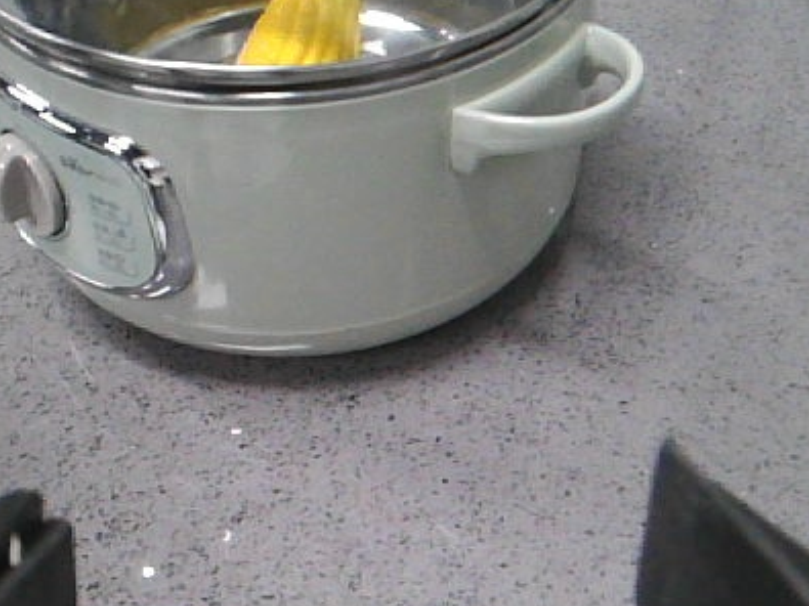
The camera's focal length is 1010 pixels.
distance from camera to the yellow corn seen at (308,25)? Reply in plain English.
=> The camera depth at the yellow corn seen at (308,25) is 16.7 inches.
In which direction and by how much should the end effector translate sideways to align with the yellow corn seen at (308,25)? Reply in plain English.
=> Compared with the fingertips, the yellow corn seen at (308,25) sits off to the side by 0.6 inches to the left.
